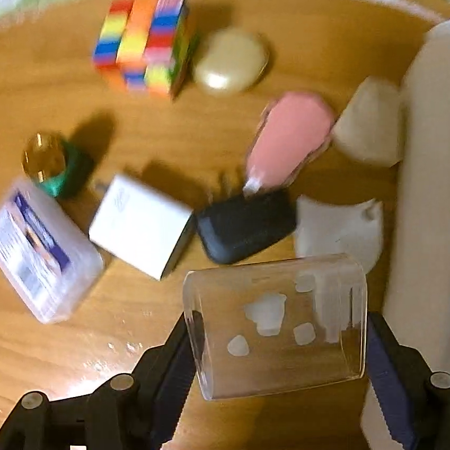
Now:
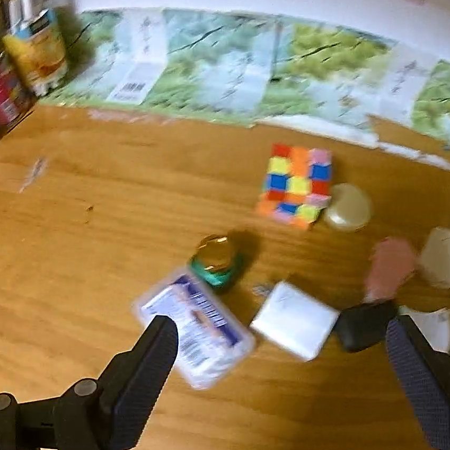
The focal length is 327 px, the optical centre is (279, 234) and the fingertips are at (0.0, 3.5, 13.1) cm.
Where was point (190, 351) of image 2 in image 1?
[29, 279]
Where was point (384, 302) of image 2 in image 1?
[273, 192]
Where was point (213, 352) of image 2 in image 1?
[46, 279]
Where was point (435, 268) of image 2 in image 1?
[362, 139]
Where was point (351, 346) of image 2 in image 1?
[221, 255]
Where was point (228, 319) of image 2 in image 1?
[57, 238]
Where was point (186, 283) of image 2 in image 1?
[18, 199]
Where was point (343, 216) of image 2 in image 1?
[221, 73]
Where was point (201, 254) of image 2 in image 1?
[28, 160]
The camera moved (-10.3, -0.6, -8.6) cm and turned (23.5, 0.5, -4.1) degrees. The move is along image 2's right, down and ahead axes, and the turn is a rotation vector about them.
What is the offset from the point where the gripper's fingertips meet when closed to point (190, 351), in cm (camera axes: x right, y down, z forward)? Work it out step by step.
Same point in image 1: (29, 279)
Lens distortion: too large to triangulate
Depth by eye: about 22.6 cm
Right of the camera: about -6.6 cm
Down from the camera: about 8.7 cm
Offset = (right, down, depth) - fingertips = (-6.6, 8.7, 22.6) - (0.0, 3.5, 13.1) = (-6.6, 5.2, 9.5) cm
If I closed now, would that point be between the fingertips? no
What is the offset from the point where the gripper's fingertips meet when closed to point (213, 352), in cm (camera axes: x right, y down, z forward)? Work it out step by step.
Same point in image 1: (46, 279)
Lens distortion: too large to triangulate
Depth by eye: about 22.9 cm
Right of the camera: about -4.9 cm
Down from the camera: about 8.8 cm
Offset = (right, down, depth) - fingertips = (-4.9, 8.8, 22.9) - (0.0, 3.5, 13.1) = (-4.9, 5.3, 9.8) cm
If I closed now, would that point be between the fingertips? no
